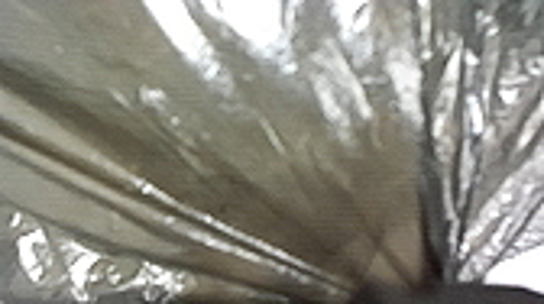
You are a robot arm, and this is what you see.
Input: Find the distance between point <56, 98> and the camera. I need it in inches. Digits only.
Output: 4.8
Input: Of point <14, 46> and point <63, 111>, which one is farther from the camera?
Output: point <14, 46>
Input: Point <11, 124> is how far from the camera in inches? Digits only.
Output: 5.4
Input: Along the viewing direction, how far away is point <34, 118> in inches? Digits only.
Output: 6.1
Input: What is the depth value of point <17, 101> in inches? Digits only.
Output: 5.9
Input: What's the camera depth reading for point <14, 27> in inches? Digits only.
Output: 5.8
